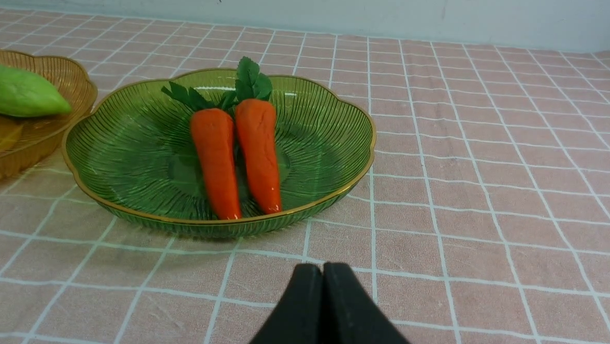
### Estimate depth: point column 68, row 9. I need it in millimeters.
About 745 mm.

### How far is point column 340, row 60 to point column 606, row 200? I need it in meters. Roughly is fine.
About 0.36 m.

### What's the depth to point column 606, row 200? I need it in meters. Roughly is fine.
About 0.40 m.

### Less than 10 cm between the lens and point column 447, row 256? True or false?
False.

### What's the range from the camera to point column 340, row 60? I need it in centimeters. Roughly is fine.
About 63 cm.

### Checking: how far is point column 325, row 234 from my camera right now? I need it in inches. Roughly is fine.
About 14 in.

